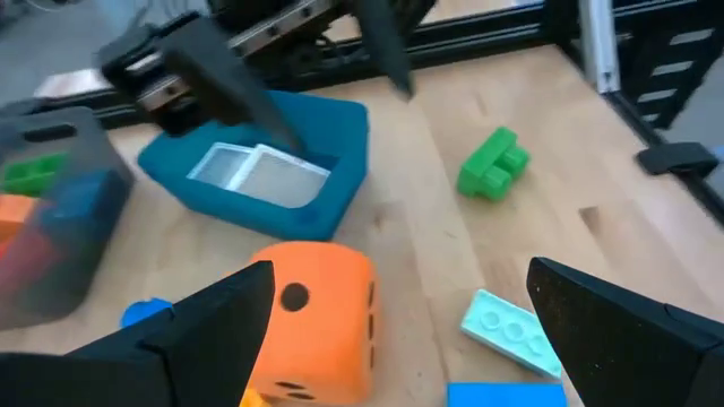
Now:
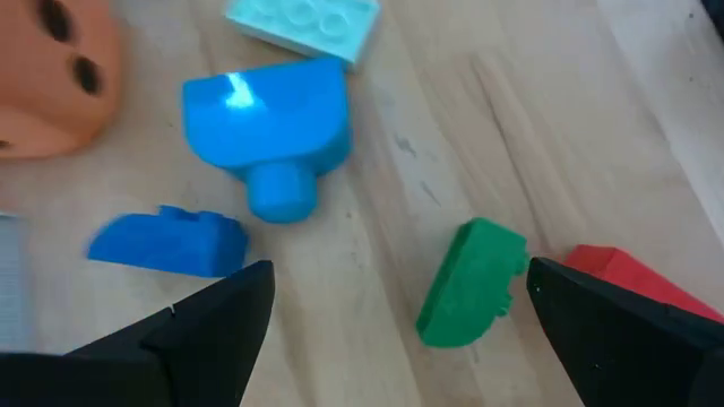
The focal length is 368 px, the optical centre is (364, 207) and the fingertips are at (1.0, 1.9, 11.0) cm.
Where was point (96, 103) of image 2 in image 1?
[371, 375]
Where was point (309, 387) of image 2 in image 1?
out of view
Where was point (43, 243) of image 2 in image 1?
out of view
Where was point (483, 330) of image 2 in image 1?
out of view
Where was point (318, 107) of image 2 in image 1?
out of view
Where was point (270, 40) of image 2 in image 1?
[494, 347]
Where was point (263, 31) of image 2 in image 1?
[487, 340]
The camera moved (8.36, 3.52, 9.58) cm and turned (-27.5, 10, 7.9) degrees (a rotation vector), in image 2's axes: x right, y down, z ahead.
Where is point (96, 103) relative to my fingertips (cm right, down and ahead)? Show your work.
Same point in image 1: (371, 375)
Lens distortion: small
Corrected for the turn = (371, 375) rotated by (27.5, -10, -7.9) degrees = (317, 191)
Parallax in x = 317 - 96 = 221 px
Pixels from centre = 317 - 364 = -47 px
Depth = (focal length * move right - pixels from centre * move ahead) / parallax = (368 * 8.36 - (-47) * 9.58) / 221 = (3076.48 - (-450.26)) / 221 = 3526.74 / 221 = 16.0 cm
Right of the camera ≈ -11.8 cm
Down from the camera ≈ -4.6 cm
Offset = (right, down, depth) - fingertips = (-11.8, -4.6, 16.0) - (1.0, 1.9, 11.0) = (-12.8, -6.5, 5.0) cm
Between the fingers? no
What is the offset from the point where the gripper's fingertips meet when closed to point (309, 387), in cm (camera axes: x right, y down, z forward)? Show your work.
Same point in image 1: out of view, so can't triangulate
Depth by eye ≈ 14.9 cm
Right of the camera = (x - centre x) * depth / focal length = (309 - 364) * 14.9 / 368 = -2.2 cm
Down from the camera = (y - centre y) * depth / focal length = (387 - 207) * 14.9 / 368 = 7.3 cm
Offset = (right, down, depth) - fingertips = (-2.2, 7.3, 14.9) - (1.0, 1.9, 11.0) = (-3.2, 5.4, 3.9) cm
Between the fingers? no
